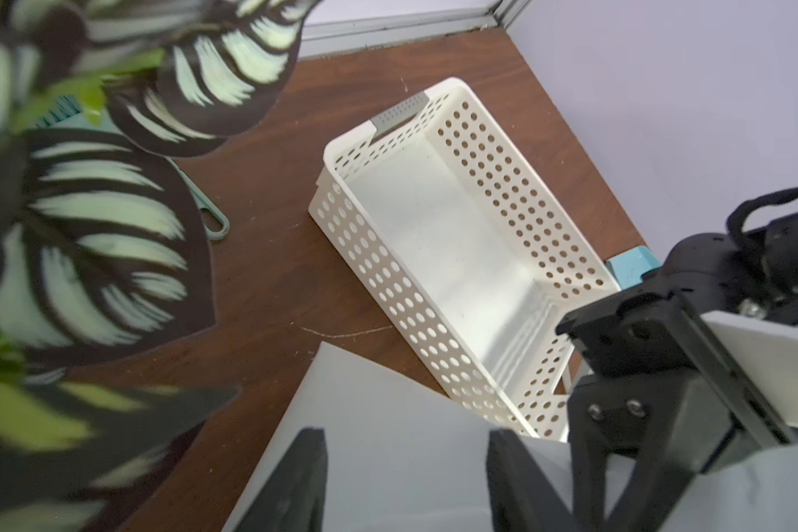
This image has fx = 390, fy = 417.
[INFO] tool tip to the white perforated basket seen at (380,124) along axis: 27.6cm
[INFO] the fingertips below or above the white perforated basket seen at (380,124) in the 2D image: below
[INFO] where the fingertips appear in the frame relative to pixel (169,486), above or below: above
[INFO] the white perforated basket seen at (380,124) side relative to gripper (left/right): left
